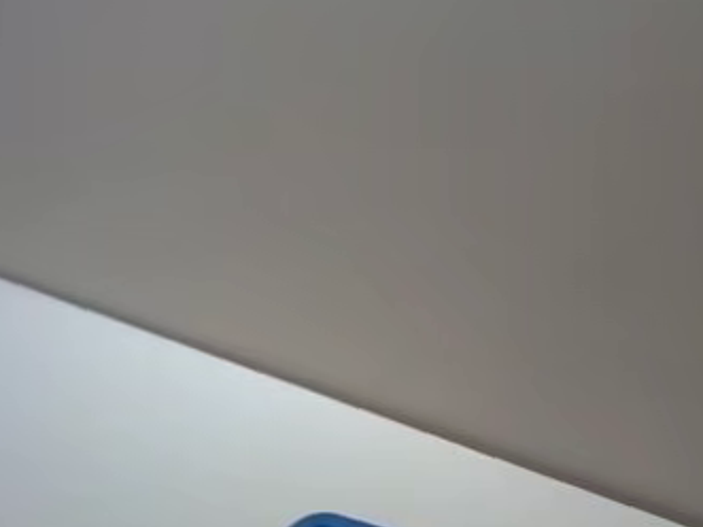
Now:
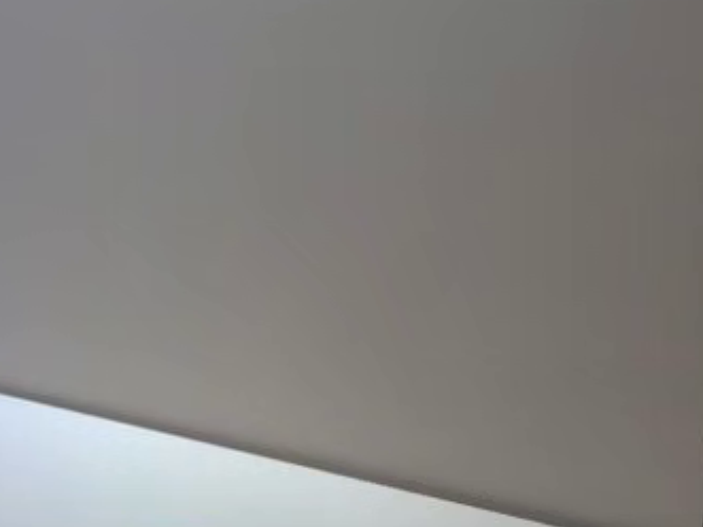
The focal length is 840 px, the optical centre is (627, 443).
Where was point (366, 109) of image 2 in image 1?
[562, 81]
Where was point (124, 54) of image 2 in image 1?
[326, 12]
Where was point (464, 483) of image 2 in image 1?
[613, 476]
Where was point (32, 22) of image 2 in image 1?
out of view
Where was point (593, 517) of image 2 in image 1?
out of view
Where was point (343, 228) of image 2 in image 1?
[522, 203]
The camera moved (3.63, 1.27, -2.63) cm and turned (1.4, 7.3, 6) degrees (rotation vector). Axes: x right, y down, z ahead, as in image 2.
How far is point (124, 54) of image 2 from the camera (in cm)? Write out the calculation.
In image 1: (326, 12)
Lens distortion: too large to triangulate
Estimated depth ~ 50.3 cm
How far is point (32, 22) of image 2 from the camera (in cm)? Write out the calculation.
In image 1: out of view, so can't triangulate
Estimated depth ~ 50.9 cm
